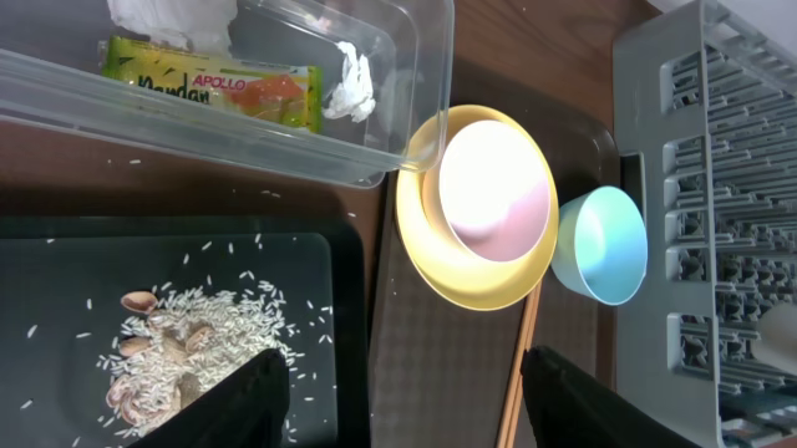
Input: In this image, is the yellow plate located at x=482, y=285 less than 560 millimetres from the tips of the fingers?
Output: yes
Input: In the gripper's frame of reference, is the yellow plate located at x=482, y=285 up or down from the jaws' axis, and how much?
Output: down: 143 millimetres
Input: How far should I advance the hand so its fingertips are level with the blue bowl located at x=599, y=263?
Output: 312 millimetres
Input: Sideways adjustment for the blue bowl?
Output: right: 219 millimetres
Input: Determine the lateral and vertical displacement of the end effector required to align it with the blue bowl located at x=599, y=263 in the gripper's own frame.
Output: right: 219 millimetres, then down: 162 millimetres
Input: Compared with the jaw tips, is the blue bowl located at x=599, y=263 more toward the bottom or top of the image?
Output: top
